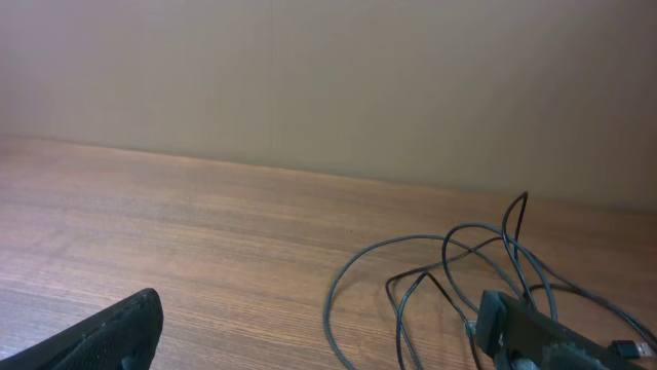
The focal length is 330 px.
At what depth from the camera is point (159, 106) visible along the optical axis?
2.151 feet

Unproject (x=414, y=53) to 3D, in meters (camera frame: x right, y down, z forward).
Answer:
(0.145, -0.211, 0.539)

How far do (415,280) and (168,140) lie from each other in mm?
560

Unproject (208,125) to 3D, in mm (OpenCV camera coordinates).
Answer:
(-230, -115, 656)

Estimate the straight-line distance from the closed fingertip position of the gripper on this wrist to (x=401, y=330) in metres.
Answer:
0.258

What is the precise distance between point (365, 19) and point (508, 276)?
1.398 ft

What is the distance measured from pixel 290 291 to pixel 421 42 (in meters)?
0.427

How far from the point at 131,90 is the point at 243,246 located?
1.455 ft

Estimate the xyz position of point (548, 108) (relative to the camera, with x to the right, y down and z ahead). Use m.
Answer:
(0.366, -0.124, 0.540)

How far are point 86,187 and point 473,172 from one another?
66.7 cm

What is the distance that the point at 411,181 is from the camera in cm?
63.5

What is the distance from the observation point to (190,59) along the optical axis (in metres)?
0.604

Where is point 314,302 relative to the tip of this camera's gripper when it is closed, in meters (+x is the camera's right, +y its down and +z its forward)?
(-0.011, 0.088, 0.250)

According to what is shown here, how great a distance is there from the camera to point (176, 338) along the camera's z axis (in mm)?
296

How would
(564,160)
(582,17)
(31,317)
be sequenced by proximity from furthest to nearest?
(564,160) > (582,17) > (31,317)

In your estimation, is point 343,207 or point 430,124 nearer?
point 343,207

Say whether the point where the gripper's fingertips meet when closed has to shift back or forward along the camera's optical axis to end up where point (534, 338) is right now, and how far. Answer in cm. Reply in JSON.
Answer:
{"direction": "back", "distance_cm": 2.1}

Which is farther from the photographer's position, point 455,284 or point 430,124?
point 430,124

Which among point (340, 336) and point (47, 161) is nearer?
point (340, 336)

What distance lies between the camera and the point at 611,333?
32.8 centimetres

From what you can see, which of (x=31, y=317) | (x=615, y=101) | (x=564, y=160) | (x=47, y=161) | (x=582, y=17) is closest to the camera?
(x=31, y=317)

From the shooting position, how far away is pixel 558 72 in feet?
1.693

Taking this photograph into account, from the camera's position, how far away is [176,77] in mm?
624

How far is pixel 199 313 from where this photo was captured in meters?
0.323

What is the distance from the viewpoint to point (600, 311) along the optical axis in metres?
0.354

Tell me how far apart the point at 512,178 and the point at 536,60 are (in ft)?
0.665

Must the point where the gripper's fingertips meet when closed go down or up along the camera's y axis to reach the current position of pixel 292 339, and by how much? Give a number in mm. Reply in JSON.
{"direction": "down", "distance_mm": 107}
